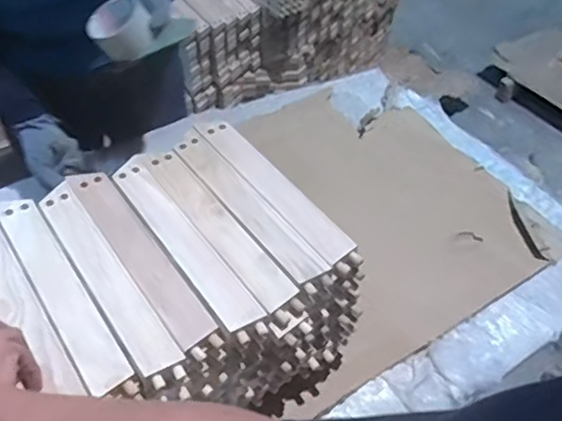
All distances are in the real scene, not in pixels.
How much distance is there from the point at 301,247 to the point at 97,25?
458mm

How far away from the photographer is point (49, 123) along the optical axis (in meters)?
0.953

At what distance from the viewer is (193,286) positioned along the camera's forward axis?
0.645m

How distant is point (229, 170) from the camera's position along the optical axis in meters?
0.769

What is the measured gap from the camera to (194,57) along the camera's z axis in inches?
71.39

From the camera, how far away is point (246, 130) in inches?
46.27

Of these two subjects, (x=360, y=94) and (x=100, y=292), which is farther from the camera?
(x=360, y=94)

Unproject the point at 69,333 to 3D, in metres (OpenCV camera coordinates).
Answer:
(-0.211, 0.123, 0.605)

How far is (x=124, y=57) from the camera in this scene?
87.4cm

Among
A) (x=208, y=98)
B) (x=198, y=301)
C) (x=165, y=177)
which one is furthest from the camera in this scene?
(x=208, y=98)

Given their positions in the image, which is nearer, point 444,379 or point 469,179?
point 444,379

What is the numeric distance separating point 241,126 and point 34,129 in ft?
1.278

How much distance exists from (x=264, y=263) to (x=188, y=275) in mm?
84

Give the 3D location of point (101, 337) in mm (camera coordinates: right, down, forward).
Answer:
(-179, 127, 603)

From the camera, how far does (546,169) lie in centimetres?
218.8

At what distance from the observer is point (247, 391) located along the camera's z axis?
2.242ft

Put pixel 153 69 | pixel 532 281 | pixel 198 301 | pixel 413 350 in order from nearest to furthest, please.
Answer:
pixel 198 301 → pixel 413 350 → pixel 532 281 → pixel 153 69

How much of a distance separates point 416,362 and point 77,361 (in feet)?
1.470

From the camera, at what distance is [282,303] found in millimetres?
637

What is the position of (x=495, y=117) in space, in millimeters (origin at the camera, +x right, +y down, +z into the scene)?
(869, -380, 2453)

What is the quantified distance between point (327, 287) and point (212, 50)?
1.312 metres

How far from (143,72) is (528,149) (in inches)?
67.81

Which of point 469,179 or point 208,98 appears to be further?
point 208,98
